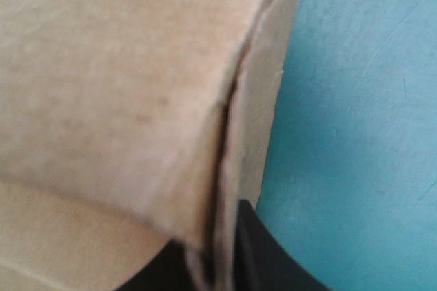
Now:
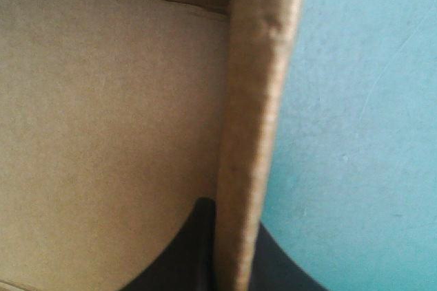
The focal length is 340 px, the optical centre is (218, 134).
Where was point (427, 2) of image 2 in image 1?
out of view
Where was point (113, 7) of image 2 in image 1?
out of view
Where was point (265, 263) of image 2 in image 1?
on the gripper
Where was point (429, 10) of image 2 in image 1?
out of view
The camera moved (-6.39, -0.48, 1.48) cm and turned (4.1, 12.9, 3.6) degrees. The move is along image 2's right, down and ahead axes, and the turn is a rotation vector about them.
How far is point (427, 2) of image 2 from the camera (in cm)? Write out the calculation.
Same point in image 1: out of view, so can't triangulate
Estimated depth ≈ 20.9 cm
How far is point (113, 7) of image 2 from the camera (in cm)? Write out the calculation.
Same point in image 1: out of view, so can't triangulate
Estimated depth ≈ 16.6 cm
